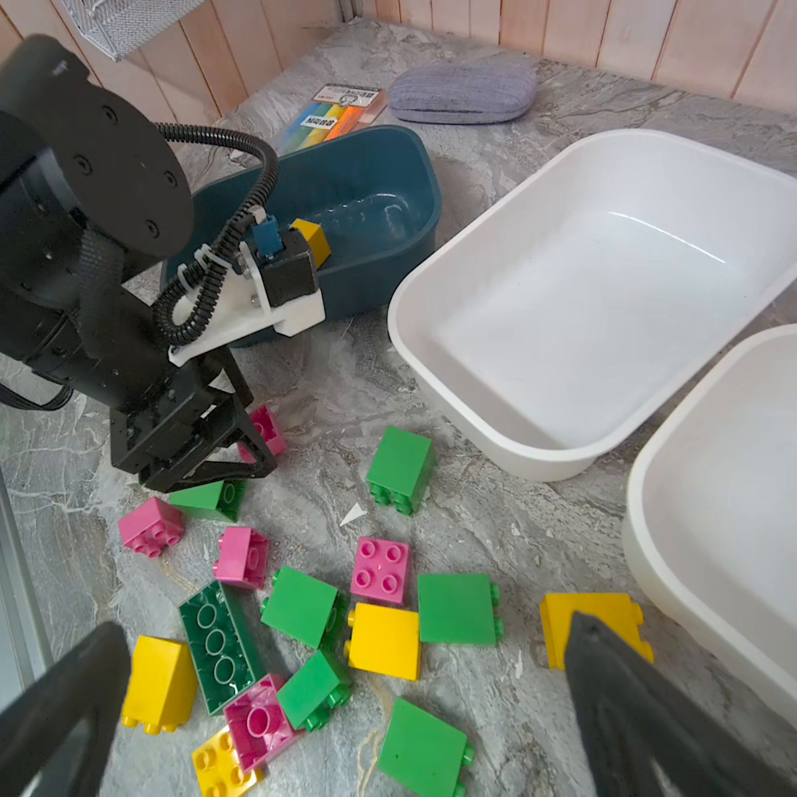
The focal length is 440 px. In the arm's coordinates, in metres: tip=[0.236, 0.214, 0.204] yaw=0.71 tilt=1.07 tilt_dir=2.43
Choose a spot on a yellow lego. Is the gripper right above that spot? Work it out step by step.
Yellow lego: at (382, 649)
Going straight down, the gripper lands at: (426, 678)
Gap right in the image ≈ -0.022 m
Gap up in the image ≈ 0.013 m
Image right, in the arm's axes = (cos(yaw), sin(yaw)) = (cos(0.71), sin(0.71)) = (0.758, 0.652)
Image up, in the arm's axes = (-sin(yaw), cos(yaw)) = (-0.652, 0.758)
Move = gap right × image right + gap up × image up = -0.022 × (0.758, 0.652) + 0.013 × (-0.652, 0.758) = (-0.025, -0.004) m
New position = tip + move = (0.236, 0.214) + (-0.025, -0.004) = (0.211, 0.210) m
Distance to move = √((-0.025)² + (-0.004)²) = 0.025 m
Lined up (within 0.02 m)? 0.025 ≥ 0.02, so no
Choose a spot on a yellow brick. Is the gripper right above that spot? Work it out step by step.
Yellow brick: at (165, 679)
Going straight down, the gripper lands at: (426, 678)
Gap right in the image ≈ -0.146 m
Gap up in the image ≈ 0.002 m
Image right, in the arm's axes = (cos(yaw), sin(yaw)) = (cos(0.71), sin(0.71)) = (0.758, 0.652)
Image up, in the arm's axes = (-sin(yaw), cos(yaw)) = (-0.652, 0.758)
Move = gap right × image right + gap up × image up = -0.146 × (0.758, 0.652) + 0.002 × (-0.652, 0.758) = (-0.112, -0.094) m
New position = tip + move = (0.236, 0.214) + (-0.112, -0.094) = (0.124, 0.120) m
Distance to move = √((-0.112)² + (-0.094)²) = 0.146 m
Lined up (within 0.02 m)? 0.146 ≥ 0.02, so no
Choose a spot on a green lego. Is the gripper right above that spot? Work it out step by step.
Green lego: at (400, 471)
Going straight down, the gripper lands at: (426, 678)
Gap right in the image ≈ -0.002 m
Gap up in the image ≈ 0.103 m
Image right, in the arm's axes = (cos(yaw), sin(yaw)) = (cos(0.71), sin(0.71)) = (0.758, 0.652)
Image up, in the arm's axes = (-sin(yaw), cos(yaw)) = (-0.652, 0.758)
Move = gap right × image right + gap up × image up = -0.002 × (0.758, 0.652) + 0.103 × (-0.652, 0.758) = (-0.069, 0.077) m
New position = tip + move = (0.236, 0.214) + (-0.069, 0.077) = (0.167, 0.291) m
Distance to move = √((-0.069)² + 0.077²) = 0.103 m
Lined up (within 0.02 m)? 0.103 ≥ 0.02, so no
